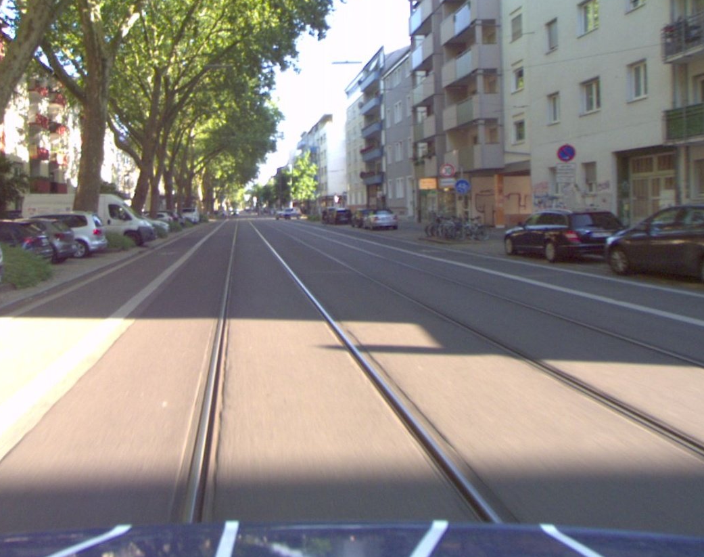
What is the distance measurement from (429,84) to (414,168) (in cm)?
702

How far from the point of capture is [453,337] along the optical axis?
831 centimetres

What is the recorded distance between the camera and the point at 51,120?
50709 millimetres

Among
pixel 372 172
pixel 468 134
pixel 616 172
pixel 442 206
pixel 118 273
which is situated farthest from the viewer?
pixel 372 172

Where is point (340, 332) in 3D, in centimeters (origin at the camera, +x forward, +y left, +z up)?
(834, 24, -69)

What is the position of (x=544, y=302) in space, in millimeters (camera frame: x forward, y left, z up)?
(11390, -3086, -356)

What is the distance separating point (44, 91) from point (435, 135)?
32037 millimetres

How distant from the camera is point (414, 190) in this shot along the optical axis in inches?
2177

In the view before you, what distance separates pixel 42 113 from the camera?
48.7 metres

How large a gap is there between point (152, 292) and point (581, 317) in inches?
308

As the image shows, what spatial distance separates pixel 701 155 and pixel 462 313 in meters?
15.8

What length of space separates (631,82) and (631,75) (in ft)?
0.83

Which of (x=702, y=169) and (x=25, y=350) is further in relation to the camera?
(x=702, y=169)

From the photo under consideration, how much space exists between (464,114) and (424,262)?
69.2 feet

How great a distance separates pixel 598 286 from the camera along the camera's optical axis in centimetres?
1396

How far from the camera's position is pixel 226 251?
2295 centimetres

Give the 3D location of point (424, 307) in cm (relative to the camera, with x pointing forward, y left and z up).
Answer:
(1055, -104, -43)

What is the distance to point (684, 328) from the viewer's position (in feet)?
30.9

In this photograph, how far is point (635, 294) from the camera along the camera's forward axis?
13.0m

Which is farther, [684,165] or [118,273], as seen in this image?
[684,165]

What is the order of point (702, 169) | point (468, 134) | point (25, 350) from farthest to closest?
point (468, 134) > point (702, 169) > point (25, 350)

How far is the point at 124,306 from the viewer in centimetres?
1059

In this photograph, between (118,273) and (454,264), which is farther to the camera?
(454,264)
